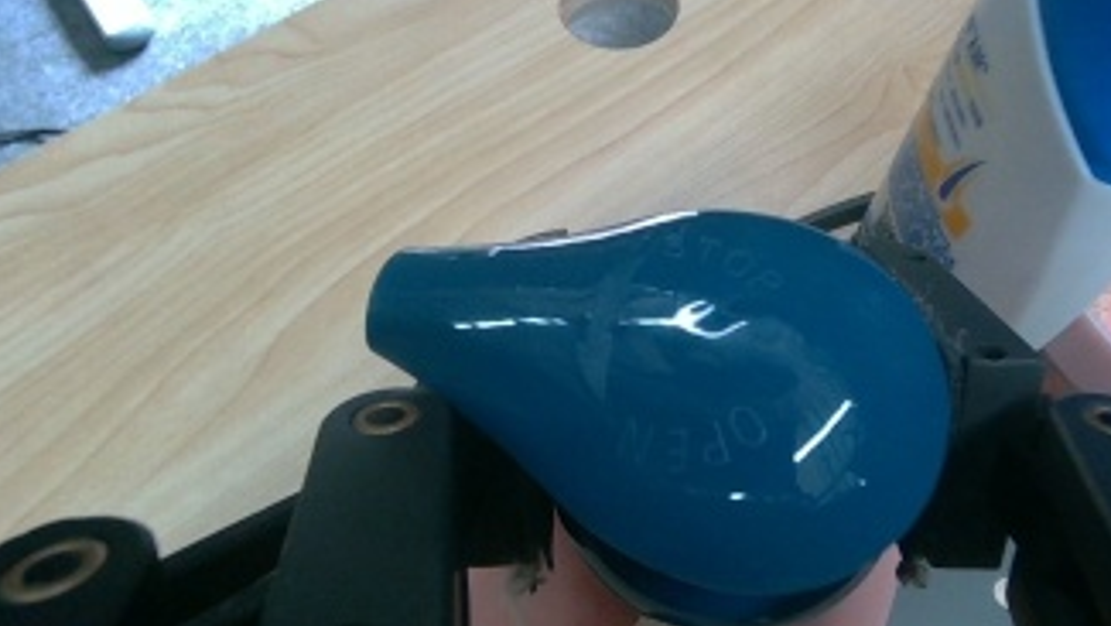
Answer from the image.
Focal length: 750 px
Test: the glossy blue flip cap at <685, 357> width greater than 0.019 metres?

Yes

